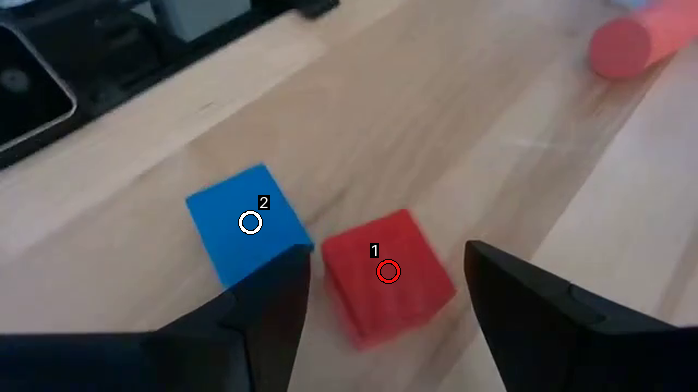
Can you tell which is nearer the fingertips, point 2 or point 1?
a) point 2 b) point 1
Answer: b) point 1
